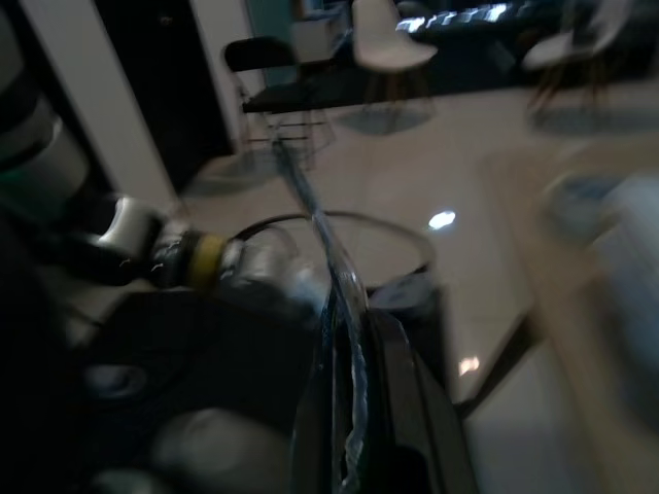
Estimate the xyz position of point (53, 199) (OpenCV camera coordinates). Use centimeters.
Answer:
(-20.6, -3.2, 30.9)

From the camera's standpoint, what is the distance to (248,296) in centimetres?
35.8

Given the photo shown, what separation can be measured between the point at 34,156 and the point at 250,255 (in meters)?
0.173

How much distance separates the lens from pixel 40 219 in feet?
1.034

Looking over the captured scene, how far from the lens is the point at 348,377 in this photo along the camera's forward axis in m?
0.081

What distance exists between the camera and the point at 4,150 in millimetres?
276

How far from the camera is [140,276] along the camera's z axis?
342 mm

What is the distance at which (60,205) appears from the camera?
0.317 m

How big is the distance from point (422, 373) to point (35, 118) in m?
0.314

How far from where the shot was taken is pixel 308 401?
0.254ft

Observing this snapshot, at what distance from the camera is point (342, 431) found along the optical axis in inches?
2.91

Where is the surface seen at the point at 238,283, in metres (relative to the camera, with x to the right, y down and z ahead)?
(-0.078, 0.036, 0.357)

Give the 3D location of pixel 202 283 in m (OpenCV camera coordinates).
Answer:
(-0.108, 0.035, 0.354)

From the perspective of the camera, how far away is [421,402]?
75 millimetres
